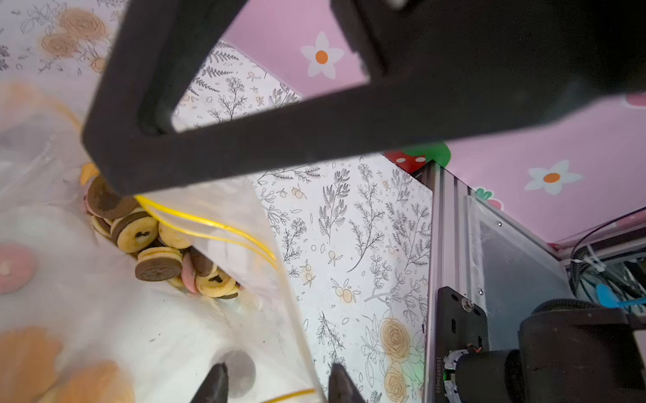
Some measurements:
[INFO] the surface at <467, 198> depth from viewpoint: 0.502m.
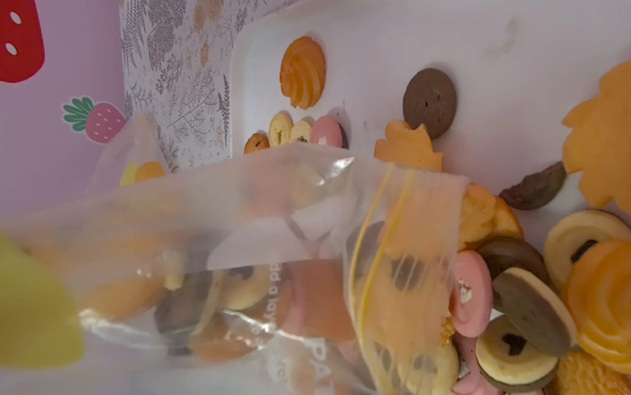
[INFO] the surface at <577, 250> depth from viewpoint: 0.115m.
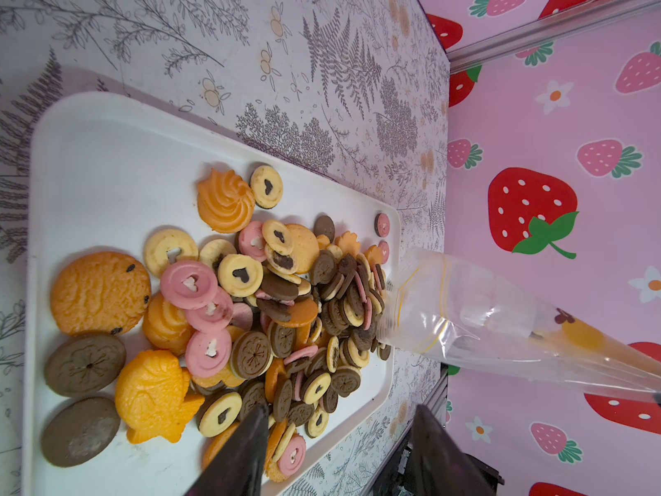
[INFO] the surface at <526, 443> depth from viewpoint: 0.621m.
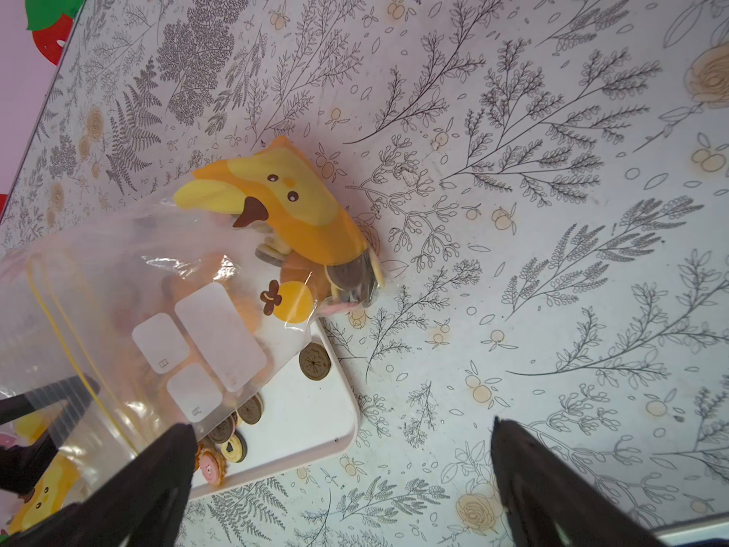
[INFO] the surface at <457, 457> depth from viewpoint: 0.245m.
